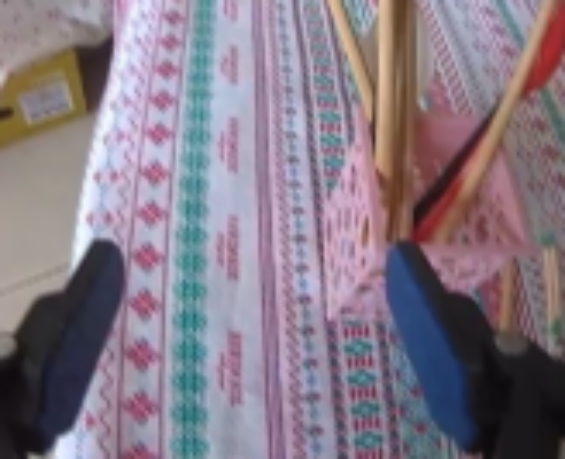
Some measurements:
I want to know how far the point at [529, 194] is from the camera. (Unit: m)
The camera is separated from the point at [529, 194] by 0.332 m.
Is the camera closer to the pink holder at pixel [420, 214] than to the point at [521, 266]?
yep
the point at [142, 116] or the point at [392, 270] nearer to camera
Of the point at [142, 116] and the point at [392, 270], the camera is closer to the point at [392, 270].
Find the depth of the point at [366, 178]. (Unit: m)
The camera is separated from the point at [366, 178] by 0.197 m.
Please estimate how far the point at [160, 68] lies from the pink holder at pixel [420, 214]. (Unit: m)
Measured point to point, the point at [160, 68] and the pink holder at pixel [420, 214] are 0.209 m apart.
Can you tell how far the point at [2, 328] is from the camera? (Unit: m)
Relative to the camera, the point at [2, 328] sits at a depth of 0.519 m.
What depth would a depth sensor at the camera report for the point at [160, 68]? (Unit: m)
The point at [160, 68] has a depth from the camera of 0.325 m.
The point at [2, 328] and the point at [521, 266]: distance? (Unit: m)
Measured point to point, the point at [2, 328] and the point at [521, 266] are 0.552 m apart.
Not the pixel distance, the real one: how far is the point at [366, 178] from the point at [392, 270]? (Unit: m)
The segment joining the point at [366, 178] and the point at [392, 270] has a length of 0.086 m.
